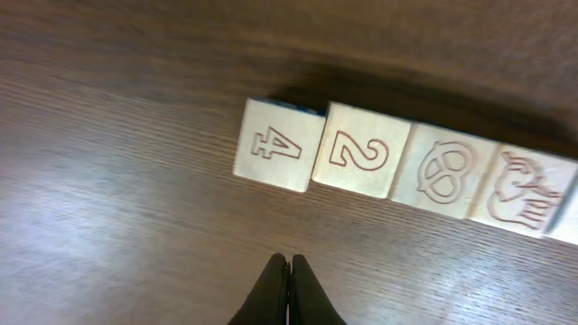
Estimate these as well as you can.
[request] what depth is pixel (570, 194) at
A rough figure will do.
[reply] It's 10 cm away.
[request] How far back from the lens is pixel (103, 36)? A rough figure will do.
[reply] The camera is 14 cm from pixel (103, 36).
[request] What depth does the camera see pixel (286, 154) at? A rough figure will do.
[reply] That's 11 cm.
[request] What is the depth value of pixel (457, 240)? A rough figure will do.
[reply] Maybe 14 cm.
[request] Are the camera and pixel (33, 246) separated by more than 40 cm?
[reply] No.
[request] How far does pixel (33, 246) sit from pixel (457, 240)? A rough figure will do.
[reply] Close to 23 cm.
